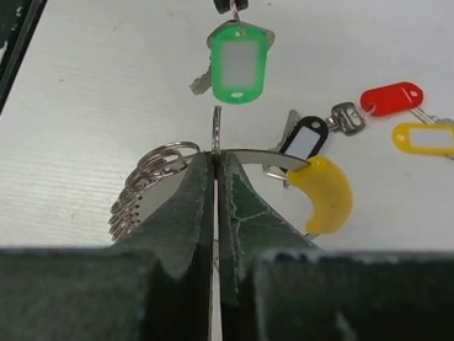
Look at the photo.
If you read the image row by row starting at the bottom edge, which of the red-tagged key seen at 400,96 or the green-tagged key seen at 239,44 comes up first?

the red-tagged key

Would a line sliding down from the top of the photo reach the red-tagged key seen at 400,96 before the green-tagged key seen at 239,44?

no

At a constant speed, which of the green-tagged key seen at 239,44 or the red-tagged key seen at 400,96 would the camera reach later if heading straight for it?

the red-tagged key

After a horizontal mirror of the image, is the red-tagged key seen at 400,96 found to the left or right of the green-tagged key seen at 239,44?

left

Suppose the green-tagged key seen at 239,44 stays put and the red-tagged key seen at 400,96 gets nudged away from it. Seen from the camera, does the red-tagged key seen at 400,96 slide right or left?

right

